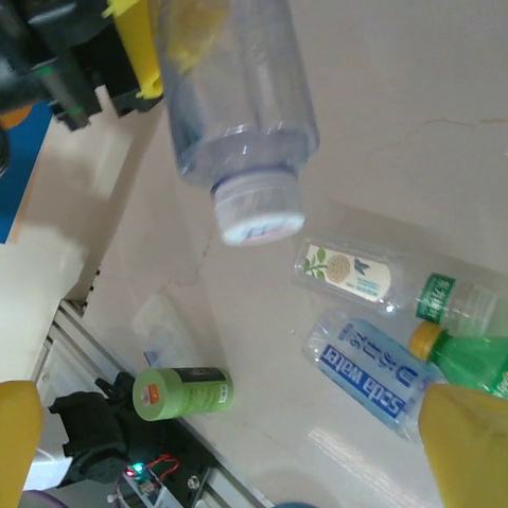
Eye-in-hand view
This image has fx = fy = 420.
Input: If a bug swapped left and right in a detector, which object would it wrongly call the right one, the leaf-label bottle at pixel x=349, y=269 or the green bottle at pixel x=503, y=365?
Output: The leaf-label bottle
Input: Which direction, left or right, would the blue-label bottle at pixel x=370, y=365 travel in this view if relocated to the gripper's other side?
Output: Left
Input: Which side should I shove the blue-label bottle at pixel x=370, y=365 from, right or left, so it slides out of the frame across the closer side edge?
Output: Left
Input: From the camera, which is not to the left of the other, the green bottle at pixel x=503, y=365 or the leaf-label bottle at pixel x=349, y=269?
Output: The green bottle
